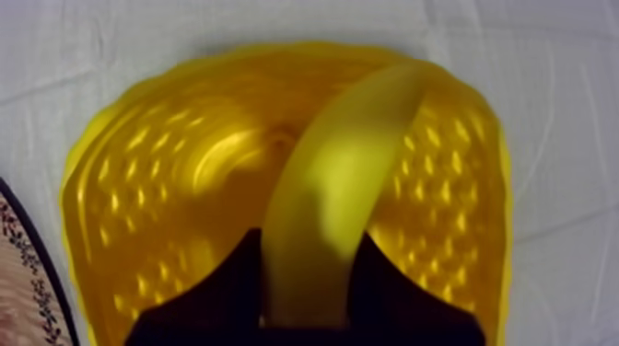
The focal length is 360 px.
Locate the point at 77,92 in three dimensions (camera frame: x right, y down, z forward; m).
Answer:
(-0.171, -0.058, 0.206)

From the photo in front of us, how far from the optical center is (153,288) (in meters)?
0.16

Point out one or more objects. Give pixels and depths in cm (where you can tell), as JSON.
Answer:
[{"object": "banana", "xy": [345, 156]}, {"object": "yellow basket", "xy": [139, 184], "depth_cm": 15.8}]

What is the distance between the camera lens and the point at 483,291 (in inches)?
5.99

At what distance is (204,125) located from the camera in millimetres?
192

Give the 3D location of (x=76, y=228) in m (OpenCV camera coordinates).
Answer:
(-0.094, 0.021, 0.114)

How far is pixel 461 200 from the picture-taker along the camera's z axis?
169mm

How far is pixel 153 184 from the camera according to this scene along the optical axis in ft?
0.56

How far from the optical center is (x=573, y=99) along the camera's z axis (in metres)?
0.26

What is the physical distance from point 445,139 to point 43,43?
11.22 inches

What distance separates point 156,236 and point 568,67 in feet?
1.14

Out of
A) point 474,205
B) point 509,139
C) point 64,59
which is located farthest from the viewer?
point 509,139

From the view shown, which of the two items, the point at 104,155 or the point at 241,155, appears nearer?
the point at 104,155

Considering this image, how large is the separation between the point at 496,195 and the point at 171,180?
0.17 metres

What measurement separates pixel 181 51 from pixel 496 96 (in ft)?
0.75

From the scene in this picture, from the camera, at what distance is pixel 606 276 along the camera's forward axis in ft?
0.91

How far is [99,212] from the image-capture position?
129 millimetres
